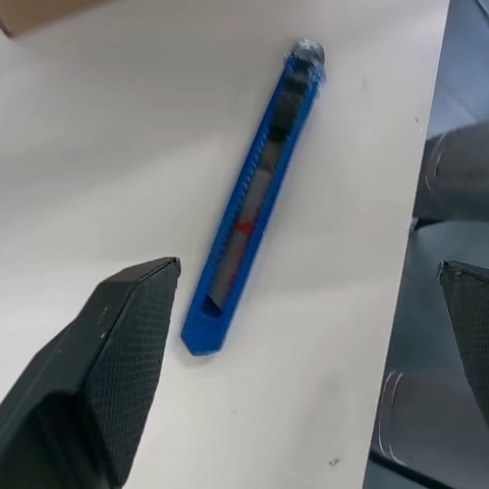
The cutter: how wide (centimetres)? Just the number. 1.6
